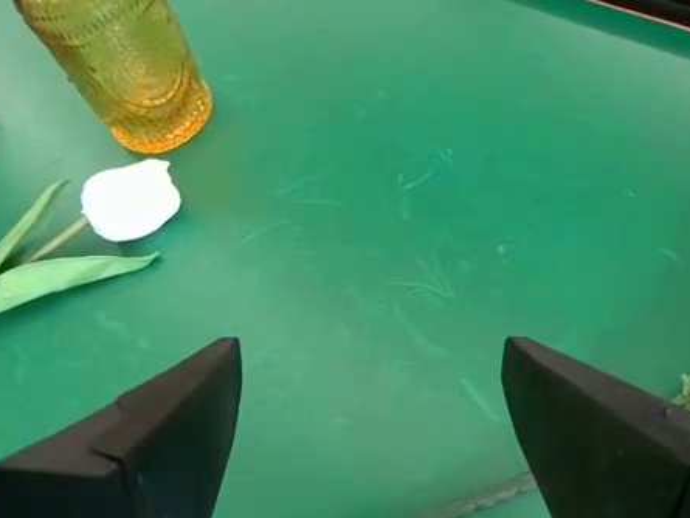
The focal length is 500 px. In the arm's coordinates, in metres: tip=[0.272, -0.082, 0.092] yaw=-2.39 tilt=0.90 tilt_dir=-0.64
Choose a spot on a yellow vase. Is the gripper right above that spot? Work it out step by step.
Yellow vase: at (120, 62)
Spot straight below the gripper: (408, 450)
Error right in the image ≈ -0.113 m
Error up in the image ≈ 0.163 m
Image right, in the arm's axes = (cos(yaw), sin(yaw)) = (cos(-2.39), sin(-2.39)) = (-0.731, -0.683)
Image up, in the arm's axes = (-sin(yaw), cos(yaw)) = (0.683, -0.731)
Move = error right * image right + error up * image up = -0.113 * (-0.731, -0.683) + 0.163 * (0.683, -0.731) = (0.194, -0.042) m
Target = tip + move = (0.272, -0.082) + (0.194, -0.042) = (0.466, -0.124) m
Distance to move = sqrt(0.194^2 + (-0.042)^2) = 0.198 m
Lined up (within 0.02 m)? 0.198 >= 0.02, so no
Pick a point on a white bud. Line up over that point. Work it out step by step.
White bud: at (129, 200)
Spot straight below the gripper: (408, 450)
Error right in the image ≈ -0.124 m
Error up in the image ≈ 0.117 m
Image right, in the arm's axes = (cos(yaw), sin(yaw)) = (cos(-2.39), sin(-2.39)) = (-0.731, -0.683)
Image up, in the arm's axes = (-sin(yaw), cos(yaw)) = (0.683, -0.731)
Move = error right * image right + error up * image up = -0.124 * (-0.731, -0.683) + 0.117 * (0.683, -0.731) = (0.171, -0.001) m
Target = tip + move = (0.272, -0.082) + (0.171, -0.001) = (0.443, -0.083) m
Distance to move = sqrt(0.171^2 + (-0.001)^2) = 0.171 m
Lined up to begin with (within 0.02 m)? 0.171 >= 0.02, so no
